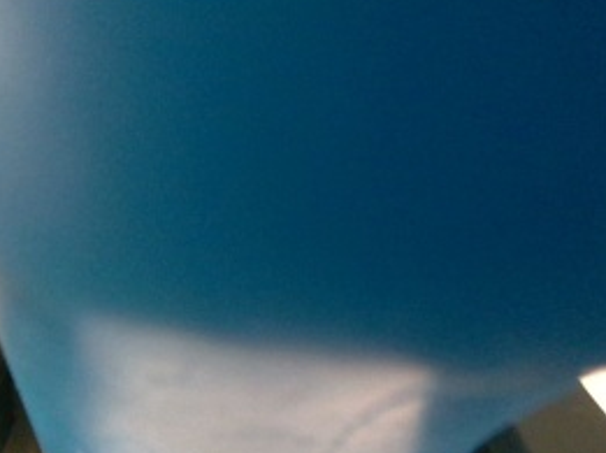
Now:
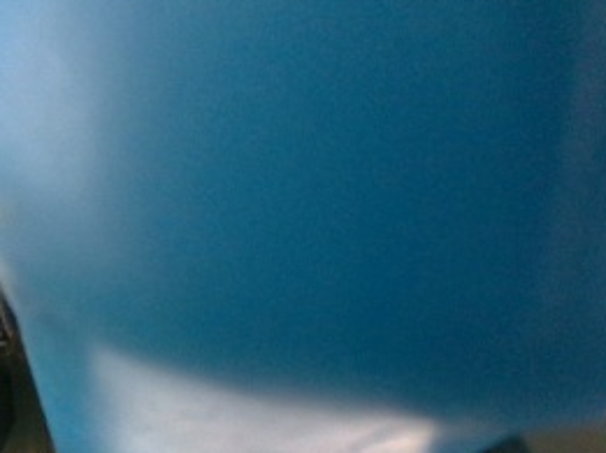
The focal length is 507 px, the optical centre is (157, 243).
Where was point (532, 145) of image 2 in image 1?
out of view
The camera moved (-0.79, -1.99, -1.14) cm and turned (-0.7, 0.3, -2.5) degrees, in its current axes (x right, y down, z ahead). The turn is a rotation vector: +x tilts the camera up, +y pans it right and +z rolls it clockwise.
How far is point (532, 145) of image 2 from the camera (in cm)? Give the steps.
Match in image 1: out of view, so can't triangulate
Depth ≈ 4.1 cm
